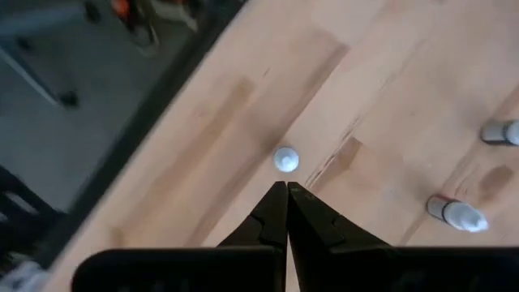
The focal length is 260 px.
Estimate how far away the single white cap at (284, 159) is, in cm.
19.8
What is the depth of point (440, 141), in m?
0.206
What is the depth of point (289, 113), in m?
0.216
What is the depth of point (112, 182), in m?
0.225
